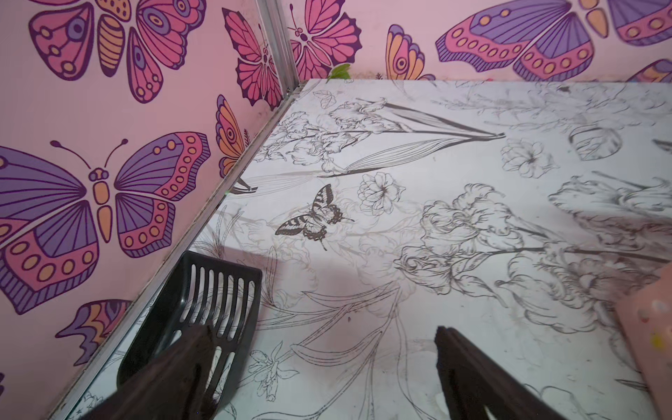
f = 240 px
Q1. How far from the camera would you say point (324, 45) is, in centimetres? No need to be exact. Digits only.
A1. 43

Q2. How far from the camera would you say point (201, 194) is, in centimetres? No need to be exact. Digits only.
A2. 41

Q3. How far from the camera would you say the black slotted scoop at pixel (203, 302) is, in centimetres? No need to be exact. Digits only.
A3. 24

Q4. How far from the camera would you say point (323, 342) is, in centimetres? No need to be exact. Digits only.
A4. 20

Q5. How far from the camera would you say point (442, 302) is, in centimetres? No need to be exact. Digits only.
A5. 20

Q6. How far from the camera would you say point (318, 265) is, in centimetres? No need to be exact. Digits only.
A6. 25

